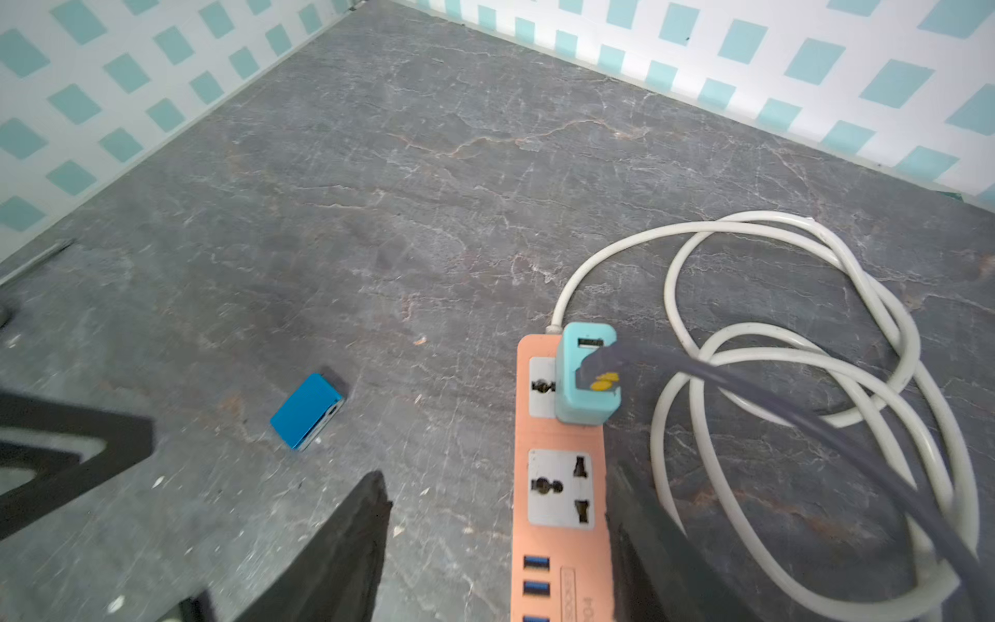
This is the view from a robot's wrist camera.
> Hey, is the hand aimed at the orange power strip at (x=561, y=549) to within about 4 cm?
no
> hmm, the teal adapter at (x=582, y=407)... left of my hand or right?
right
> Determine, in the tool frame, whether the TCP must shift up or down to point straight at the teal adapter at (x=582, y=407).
down
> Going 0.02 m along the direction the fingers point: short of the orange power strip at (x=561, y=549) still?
yes
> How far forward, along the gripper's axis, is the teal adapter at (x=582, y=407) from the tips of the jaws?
around 0.059 m
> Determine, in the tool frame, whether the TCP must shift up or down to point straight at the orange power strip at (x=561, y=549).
down
